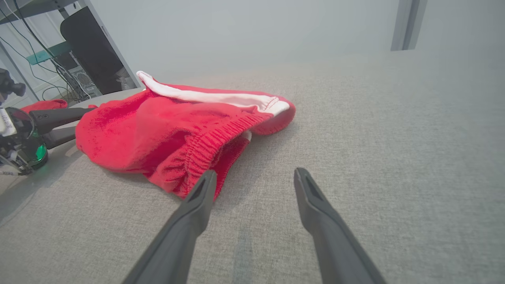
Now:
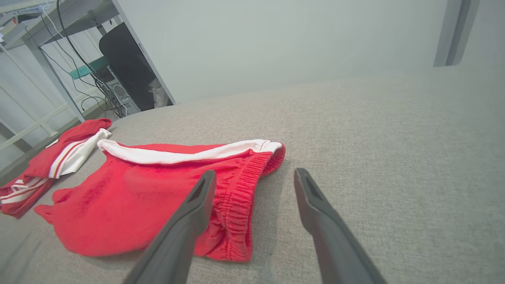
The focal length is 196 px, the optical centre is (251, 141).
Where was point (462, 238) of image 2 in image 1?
[375, 179]
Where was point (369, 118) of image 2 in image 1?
[314, 89]
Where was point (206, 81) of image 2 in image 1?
[175, 67]
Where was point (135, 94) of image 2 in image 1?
[101, 83]
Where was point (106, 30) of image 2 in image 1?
[69, 13]
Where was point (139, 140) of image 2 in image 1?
hidden
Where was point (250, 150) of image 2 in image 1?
moved
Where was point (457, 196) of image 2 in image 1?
[376, 146]
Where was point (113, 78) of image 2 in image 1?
[77, 65]
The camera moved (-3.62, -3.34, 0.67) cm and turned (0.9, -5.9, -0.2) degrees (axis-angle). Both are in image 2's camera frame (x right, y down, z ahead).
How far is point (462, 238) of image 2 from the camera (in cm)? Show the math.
In image 1: (375, 179)
Lens distortion: too large to triangulate
Depth ≈ 11.7 cm
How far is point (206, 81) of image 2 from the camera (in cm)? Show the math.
In image 1: (175, 67)
Lens distortion: small
Corrected for the turn = (175, 67) rotated by (-0.9, 5.9, 0.2) degrees = (198, 73)
Disparity in x = 198 − 206 = -8 px, too small to triangulate
Depth ≈ 76.3 cm
